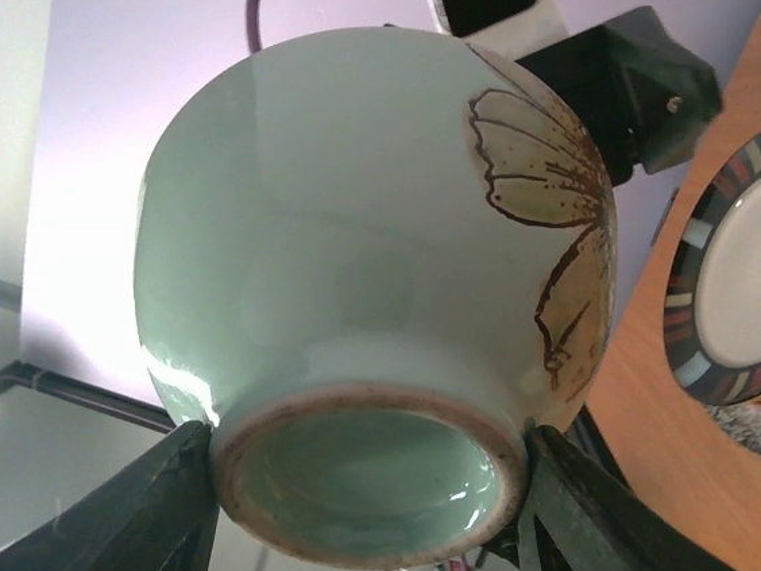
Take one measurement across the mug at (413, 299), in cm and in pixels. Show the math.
Actual span ≈ 8.8 cm
Edge pixels: (135, 289), (611, 307)
Apparent span = √((611 - 135)² + (307 - 289)²) = 476 px
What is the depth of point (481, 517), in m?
0.086
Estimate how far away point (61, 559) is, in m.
0.051
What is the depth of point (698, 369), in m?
0.432
